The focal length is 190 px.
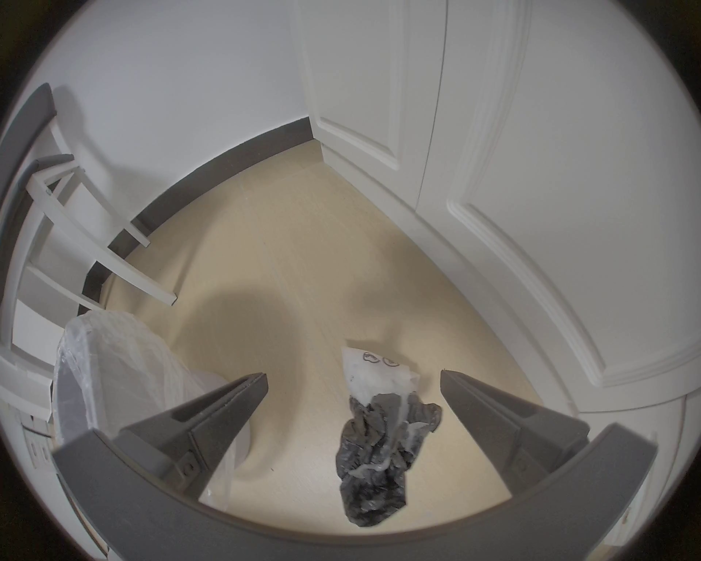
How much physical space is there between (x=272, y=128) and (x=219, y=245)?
0.466 metres

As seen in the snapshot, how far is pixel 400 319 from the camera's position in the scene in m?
0.302

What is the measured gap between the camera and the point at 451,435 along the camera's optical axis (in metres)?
0.208

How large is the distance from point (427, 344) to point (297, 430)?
0.794ft

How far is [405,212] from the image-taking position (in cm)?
32.9

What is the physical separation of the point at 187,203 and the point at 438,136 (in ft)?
2.626

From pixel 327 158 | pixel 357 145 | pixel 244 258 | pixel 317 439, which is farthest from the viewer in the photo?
pixel 327 158

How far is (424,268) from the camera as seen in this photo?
339mm

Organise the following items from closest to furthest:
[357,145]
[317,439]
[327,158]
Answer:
[317,439] < [357,145] < [327,158]

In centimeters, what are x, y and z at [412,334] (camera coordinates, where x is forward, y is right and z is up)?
(28.8, 10.0, -8.5)

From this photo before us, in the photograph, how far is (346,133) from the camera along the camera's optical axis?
0.322m

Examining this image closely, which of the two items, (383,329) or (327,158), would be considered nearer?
(383,329)

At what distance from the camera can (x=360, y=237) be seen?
15.16 inches

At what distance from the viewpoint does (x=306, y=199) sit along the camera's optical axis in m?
0.456

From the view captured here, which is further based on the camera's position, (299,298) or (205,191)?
(205,191)

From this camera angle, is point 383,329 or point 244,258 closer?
point 383,329

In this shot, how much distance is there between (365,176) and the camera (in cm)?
37.8

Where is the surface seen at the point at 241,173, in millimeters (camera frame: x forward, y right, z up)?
(576, -396, 397)

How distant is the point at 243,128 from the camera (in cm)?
47.0

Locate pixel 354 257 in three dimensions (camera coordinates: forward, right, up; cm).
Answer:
(36.3, 1.0, 4.6)

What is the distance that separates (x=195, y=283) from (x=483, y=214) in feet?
1.836

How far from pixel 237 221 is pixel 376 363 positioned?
1.583ft

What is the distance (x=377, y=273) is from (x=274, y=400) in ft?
0.914
